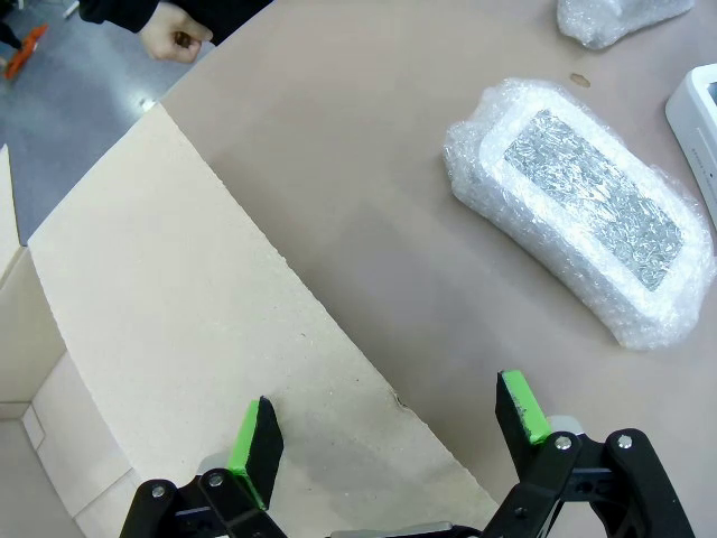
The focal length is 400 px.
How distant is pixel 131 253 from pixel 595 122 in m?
0.251

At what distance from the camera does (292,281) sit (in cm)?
14.6

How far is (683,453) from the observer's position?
17.2 centimetres

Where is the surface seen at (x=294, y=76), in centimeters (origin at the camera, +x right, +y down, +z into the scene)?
(-4.8, -14.1, 24.6)

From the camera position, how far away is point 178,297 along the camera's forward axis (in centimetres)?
15.4

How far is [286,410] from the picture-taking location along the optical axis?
14.1 cm

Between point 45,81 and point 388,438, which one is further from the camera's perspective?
point 45,81

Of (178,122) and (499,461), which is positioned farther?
(178,122)

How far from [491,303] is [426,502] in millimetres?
127

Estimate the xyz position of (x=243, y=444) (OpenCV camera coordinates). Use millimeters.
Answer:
(-35, 46, 107)

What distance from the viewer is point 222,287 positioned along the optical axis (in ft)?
0.495

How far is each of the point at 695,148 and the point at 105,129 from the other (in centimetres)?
166.7

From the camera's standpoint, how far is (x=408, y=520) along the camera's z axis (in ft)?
0.431

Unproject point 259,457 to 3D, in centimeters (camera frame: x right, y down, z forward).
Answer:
(-3.1, 5.1, 11.0)

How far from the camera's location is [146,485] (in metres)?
0.086

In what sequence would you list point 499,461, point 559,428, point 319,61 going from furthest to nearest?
point 319,61, point 499,461, point 559,428

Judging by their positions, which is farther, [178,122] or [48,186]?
[48,186]

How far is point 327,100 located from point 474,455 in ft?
0.791

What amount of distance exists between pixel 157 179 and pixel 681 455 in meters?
0.319

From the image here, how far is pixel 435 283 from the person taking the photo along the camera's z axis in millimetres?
231

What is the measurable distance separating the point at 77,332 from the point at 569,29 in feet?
1.186

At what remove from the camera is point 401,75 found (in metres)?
0.243

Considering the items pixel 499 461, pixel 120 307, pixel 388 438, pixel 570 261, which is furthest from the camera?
pixel 499 461
